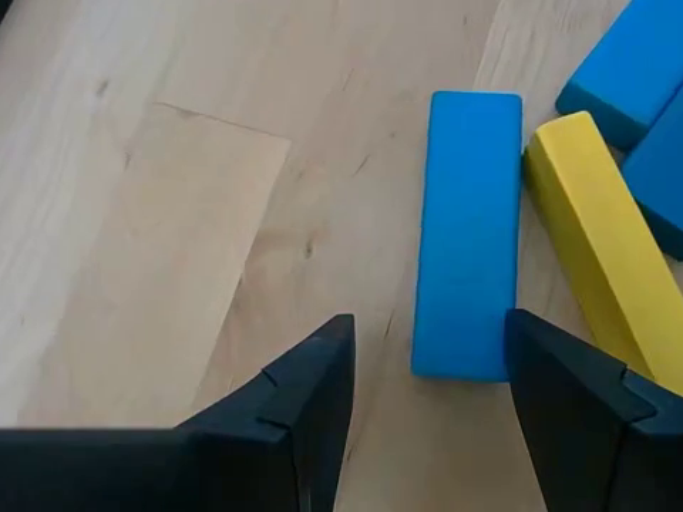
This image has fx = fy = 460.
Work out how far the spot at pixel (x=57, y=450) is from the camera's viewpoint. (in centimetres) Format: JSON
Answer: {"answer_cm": 3.8}
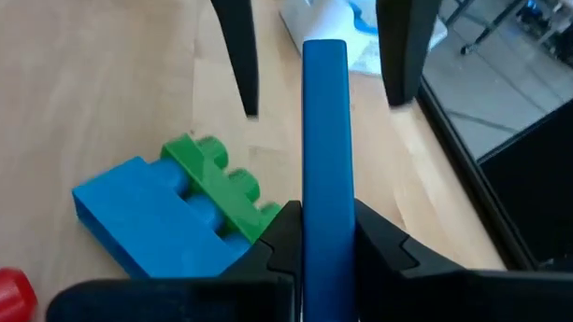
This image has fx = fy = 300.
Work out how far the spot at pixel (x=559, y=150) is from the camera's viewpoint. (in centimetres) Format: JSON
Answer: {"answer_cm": 108.3}
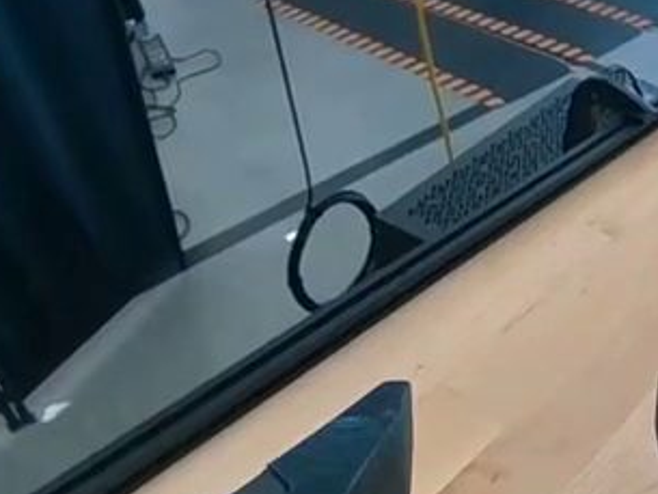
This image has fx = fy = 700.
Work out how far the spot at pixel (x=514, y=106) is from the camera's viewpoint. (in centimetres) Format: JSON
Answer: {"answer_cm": 250.7}
